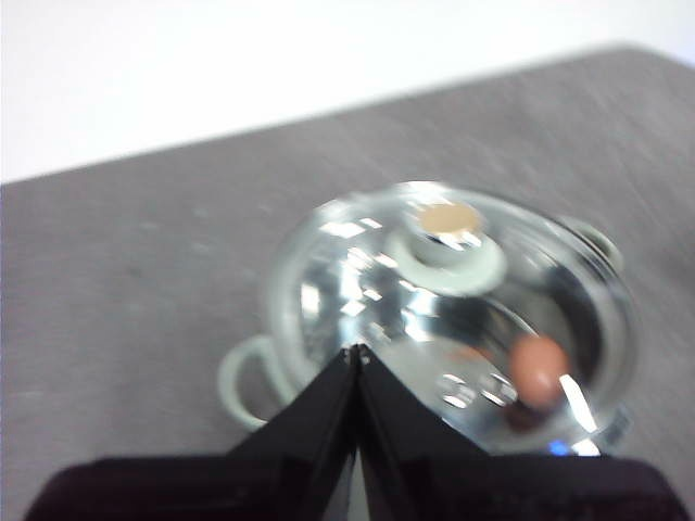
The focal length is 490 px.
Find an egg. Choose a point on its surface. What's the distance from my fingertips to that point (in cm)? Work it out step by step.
Where the fingertips would meet: pixel (355, 360), depth ≈ 13.3 cm
Egg: pixel (539, 360), depth ≈ 34.0 cm
Ahead = object depth − fingertip depth = 34.0 − 13.3 = 20.7 cm
Right of the fingertips ≈ 12.6 cm
Down from the fingertips ≈ 4.2 cm
Total distance = √(ahead² + right² + down²) = √(20.7² + 12.6² + 4.2²) = 24.6 cm
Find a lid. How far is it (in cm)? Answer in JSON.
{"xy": [491, 308], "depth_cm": 40.0}
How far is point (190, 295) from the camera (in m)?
0.536
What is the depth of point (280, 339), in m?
0.308
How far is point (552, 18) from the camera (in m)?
0.944
